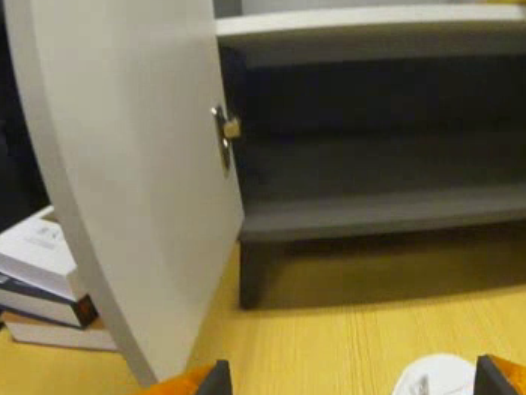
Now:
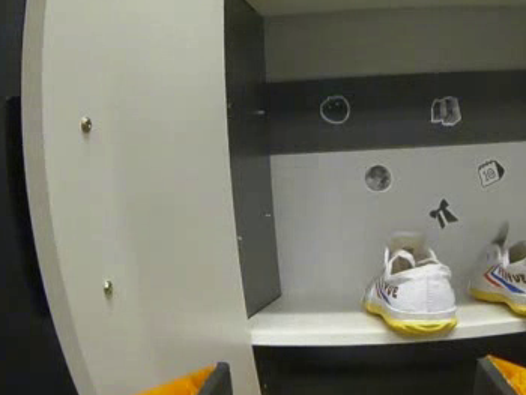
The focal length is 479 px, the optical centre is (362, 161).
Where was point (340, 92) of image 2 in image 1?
out of view
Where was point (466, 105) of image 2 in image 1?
out of view
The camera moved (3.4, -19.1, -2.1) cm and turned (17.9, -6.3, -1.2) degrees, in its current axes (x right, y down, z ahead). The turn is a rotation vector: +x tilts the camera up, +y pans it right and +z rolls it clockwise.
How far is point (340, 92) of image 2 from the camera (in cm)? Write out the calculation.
Same point in image 1: out of view, so can't triangulate
Estimated depth ≈ 68.8 cm
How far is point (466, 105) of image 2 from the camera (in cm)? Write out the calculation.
Same point in image 1: out of view, so can't triangulate
Estimated depth ≈ 68.2 cm
